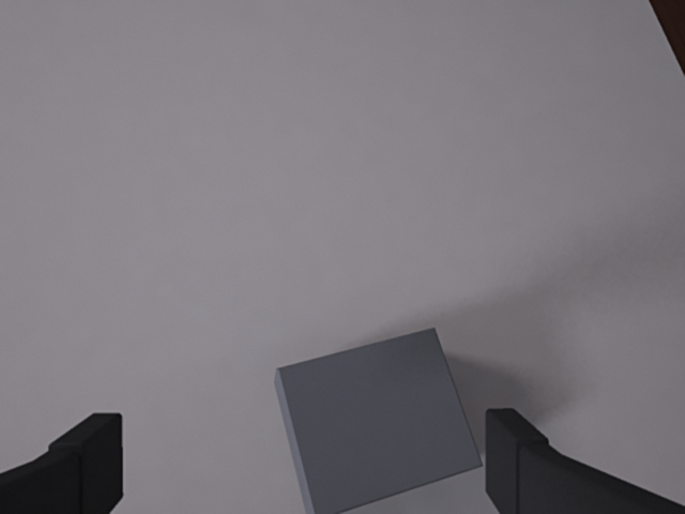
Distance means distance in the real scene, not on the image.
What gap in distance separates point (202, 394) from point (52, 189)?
0.11 m

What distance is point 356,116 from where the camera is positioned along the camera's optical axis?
27.3cm

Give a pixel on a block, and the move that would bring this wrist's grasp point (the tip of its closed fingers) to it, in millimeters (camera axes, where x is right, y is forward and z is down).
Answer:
(374, 422), offset (20, 54, 8)

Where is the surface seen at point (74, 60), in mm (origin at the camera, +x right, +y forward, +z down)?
(-125, 263, -91)

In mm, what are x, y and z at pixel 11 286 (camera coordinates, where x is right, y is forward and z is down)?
(-129, 220, 11)

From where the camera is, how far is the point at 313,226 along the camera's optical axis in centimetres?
24.8

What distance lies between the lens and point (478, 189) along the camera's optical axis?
0.27 m

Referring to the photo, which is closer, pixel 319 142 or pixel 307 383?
pixel 307 383

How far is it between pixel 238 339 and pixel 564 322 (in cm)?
14.0

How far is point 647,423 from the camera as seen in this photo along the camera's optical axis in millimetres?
235

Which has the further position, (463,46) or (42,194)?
(463,46)

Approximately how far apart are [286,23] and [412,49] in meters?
0.07

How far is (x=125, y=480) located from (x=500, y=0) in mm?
300

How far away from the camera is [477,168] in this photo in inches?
10.67

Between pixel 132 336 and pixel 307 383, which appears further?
pixel 132 336

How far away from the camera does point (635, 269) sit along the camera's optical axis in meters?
0.26

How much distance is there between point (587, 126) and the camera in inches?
11.42

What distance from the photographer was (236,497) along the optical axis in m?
0.20
